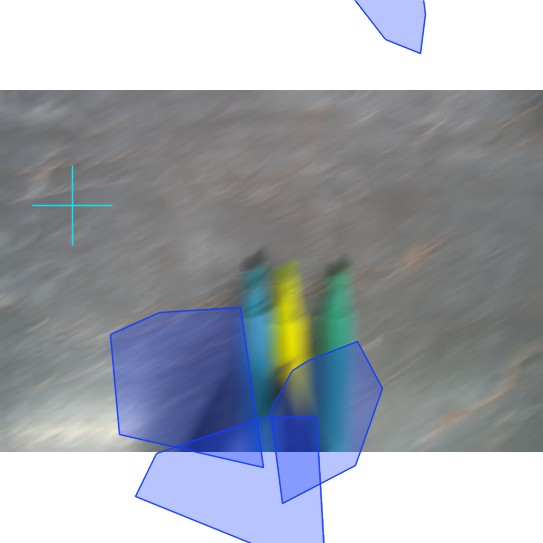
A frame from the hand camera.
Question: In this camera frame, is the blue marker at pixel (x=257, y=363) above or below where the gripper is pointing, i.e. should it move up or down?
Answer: Up.

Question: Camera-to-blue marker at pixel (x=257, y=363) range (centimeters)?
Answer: 9.2 cm.

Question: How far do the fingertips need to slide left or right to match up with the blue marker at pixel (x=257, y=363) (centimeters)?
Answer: 0.4 cm right.

